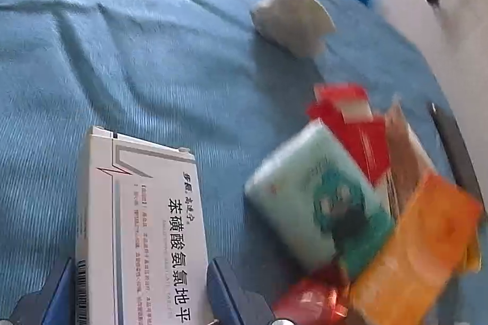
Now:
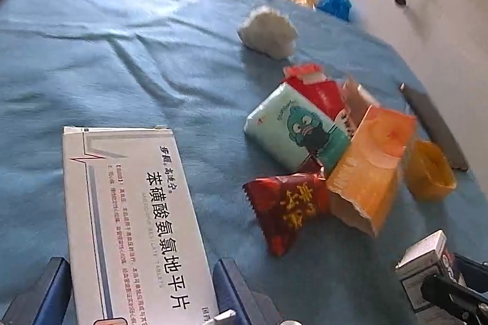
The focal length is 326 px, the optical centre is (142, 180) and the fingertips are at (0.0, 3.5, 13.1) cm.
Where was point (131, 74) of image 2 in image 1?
[75, 77]
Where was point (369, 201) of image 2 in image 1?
out of view
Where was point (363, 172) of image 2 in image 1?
[401, 283]
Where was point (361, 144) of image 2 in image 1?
[407, 237]
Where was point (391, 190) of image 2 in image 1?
[427, 311]
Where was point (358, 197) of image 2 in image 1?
[386, 323]
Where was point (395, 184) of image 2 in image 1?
[435, 300]
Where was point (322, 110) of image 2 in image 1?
[363, 171]
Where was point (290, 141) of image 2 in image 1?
[313, 225]
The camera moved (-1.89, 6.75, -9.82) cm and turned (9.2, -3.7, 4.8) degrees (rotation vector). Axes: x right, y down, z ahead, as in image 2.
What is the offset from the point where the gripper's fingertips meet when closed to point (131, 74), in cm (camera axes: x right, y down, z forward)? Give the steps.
Same point in image 1: (75, 77)
Lens distortion: small
Corrected for the turn = (75, 77) rotated by (-9.2, 3.7, -4.8) degrees = (93, 138)
Parallax in y = 138 − 74 = 64 px
Pixels from centre = 138 − 180 = -42 px
Depth = (focal length × move down − pixels from centre × move ahead) ÷ parallax = (326 × 6.75 − (-42) × (-9.82)) ÷ 64 = (2200.5 − 412.44) ÷ 64 = 1788.06 ÷ 64 = 27.9 cm
Right of the camera ≈ -1.0 cm
Down from the camera ≈ -9.5 cm
From the fingertips = (right, down, depth) − fingertips = (-1.0, -9.5, 27.9) − (0.0, 3.5, 13.1) = (-1.0, -13.0, 14.8) cm
Between the fingers? no
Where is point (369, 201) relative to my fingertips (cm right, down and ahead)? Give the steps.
Same point in image 1: out of view, so can't triangulate
Estimated depth ≈ 19.1 cm
Right of the camera ≈ 16.2 cm
Down from the camera ≈ 1.5 cm
From the fingertips = (right, down, depth) − fingertips = (16.2, 1.5, 19.1) − (0.0, 3.5, 13.1) = (16.2, -2.0, 6.0) cm
Between the fingers? no
